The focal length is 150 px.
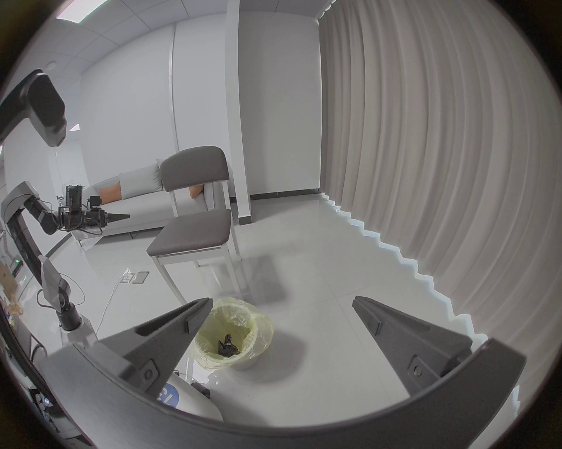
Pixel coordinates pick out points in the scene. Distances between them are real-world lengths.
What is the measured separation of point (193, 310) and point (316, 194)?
250.6 centimetres

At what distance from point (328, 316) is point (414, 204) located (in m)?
0.954

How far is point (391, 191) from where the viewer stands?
1.064 metres

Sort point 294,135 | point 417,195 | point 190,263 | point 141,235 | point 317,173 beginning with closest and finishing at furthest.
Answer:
point 417,195
point 190,263
point 141,235
point 294,135
point 317,173

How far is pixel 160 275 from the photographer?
0.952 m

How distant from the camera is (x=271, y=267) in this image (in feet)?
3.392

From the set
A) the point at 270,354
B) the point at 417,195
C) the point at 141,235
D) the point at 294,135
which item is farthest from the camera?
the point at 294,135

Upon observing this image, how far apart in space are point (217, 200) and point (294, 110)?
1637 millimetres

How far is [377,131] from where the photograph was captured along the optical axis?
3.518 feet

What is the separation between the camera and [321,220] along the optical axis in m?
1.624

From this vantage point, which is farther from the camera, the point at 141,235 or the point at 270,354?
the point at 141,235

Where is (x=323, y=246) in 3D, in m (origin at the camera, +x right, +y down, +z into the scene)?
(0.352, 0.176, 1.216)

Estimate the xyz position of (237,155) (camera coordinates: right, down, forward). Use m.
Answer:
(-0.391, -0.637, 1.290)

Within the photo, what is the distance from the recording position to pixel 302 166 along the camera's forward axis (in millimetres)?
2172

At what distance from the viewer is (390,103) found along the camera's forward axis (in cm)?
81.1

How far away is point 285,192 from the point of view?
230.8cm

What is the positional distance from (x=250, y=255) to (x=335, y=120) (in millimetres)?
1828

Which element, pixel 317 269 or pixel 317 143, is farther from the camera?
pixel 317 143

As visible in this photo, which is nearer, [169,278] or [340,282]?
[169,278]

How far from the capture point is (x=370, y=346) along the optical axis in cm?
51.2

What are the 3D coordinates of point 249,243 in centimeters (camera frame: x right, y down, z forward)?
(-26.8, 15.9, 130.9)

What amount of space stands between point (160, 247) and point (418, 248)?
1539mm

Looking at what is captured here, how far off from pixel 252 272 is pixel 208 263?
1.244 feet
